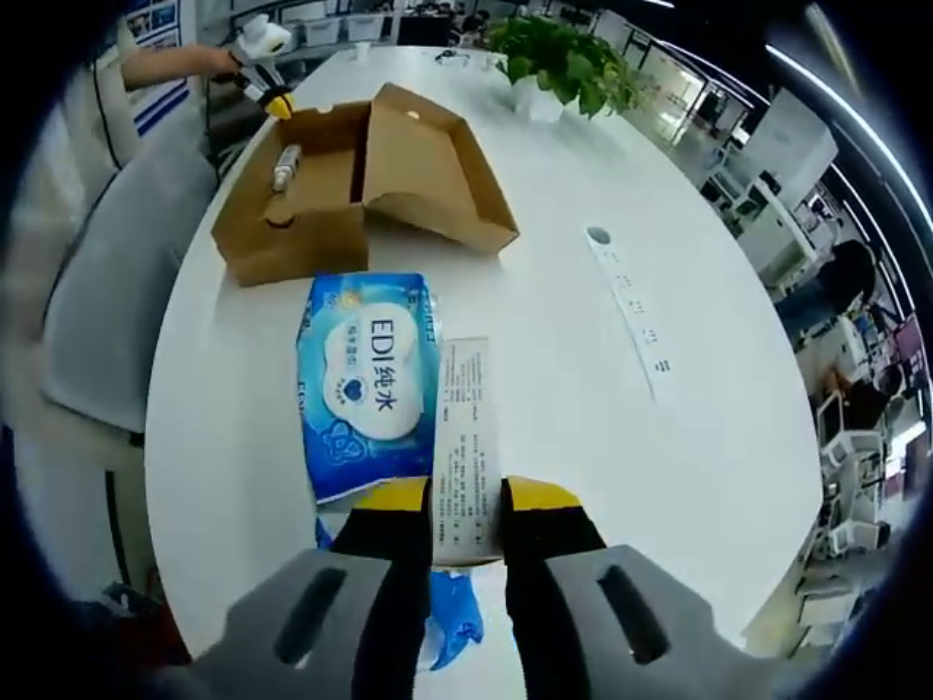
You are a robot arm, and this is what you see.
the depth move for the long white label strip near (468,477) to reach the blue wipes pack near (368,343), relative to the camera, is farther
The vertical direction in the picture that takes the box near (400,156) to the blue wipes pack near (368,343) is down.
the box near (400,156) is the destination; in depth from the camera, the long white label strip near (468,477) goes farther
